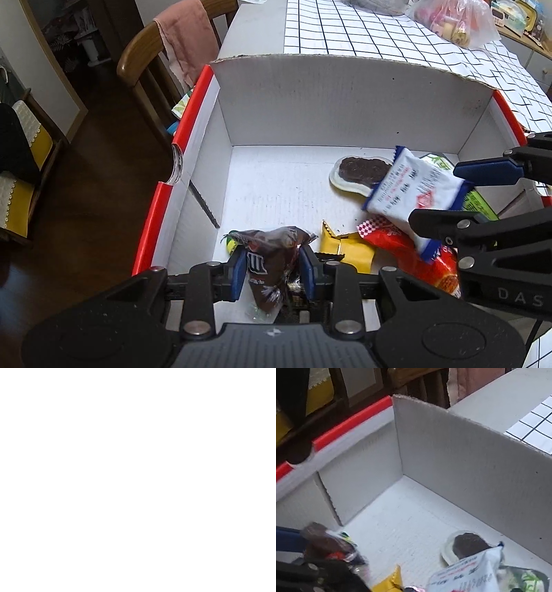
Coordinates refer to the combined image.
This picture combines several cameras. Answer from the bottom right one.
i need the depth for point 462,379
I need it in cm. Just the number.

73.5

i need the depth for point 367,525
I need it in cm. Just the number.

30.3

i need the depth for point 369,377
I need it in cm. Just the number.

211.7

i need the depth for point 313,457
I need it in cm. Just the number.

24.0

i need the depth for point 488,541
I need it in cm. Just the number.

26.5

